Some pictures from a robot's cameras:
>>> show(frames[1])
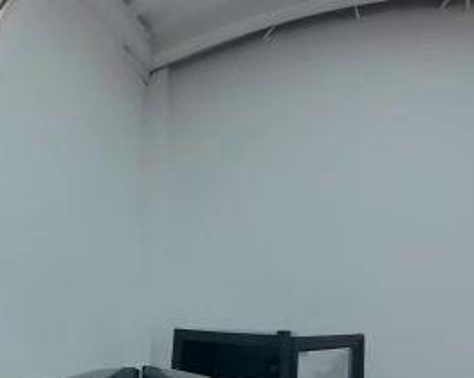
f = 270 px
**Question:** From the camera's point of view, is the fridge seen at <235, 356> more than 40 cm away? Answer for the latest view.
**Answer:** yes

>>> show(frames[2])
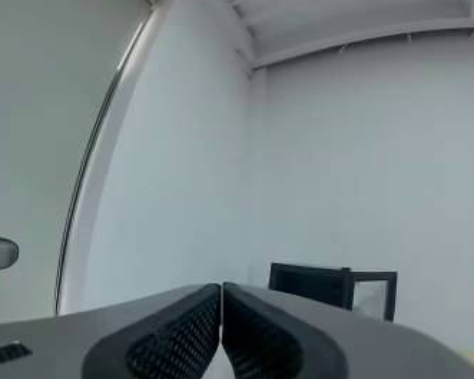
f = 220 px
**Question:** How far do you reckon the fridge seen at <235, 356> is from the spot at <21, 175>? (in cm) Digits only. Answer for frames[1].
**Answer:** 105

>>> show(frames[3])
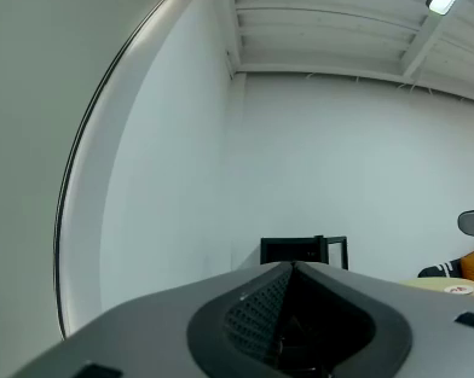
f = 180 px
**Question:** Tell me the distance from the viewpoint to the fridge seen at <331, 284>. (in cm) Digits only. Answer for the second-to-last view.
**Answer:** 101

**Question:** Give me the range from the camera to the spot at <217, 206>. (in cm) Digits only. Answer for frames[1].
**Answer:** 154

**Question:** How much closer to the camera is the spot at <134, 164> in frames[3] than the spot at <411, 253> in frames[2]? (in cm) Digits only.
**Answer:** 39

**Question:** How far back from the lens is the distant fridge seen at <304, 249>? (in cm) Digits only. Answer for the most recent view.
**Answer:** 119

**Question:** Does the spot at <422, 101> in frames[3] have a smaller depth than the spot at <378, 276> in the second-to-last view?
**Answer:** no

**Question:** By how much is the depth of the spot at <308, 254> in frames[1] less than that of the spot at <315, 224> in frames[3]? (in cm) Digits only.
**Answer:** 22

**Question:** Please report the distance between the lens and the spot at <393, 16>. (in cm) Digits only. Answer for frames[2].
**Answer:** 136

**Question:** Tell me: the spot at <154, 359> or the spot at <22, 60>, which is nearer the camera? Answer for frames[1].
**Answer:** spot at <22, 60>

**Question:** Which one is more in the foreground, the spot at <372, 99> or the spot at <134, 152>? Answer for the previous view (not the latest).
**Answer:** spot at <134, 152>

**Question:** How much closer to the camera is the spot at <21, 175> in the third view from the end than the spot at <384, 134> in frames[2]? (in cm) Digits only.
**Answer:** 62

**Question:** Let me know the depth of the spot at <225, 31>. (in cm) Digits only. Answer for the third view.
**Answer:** 154

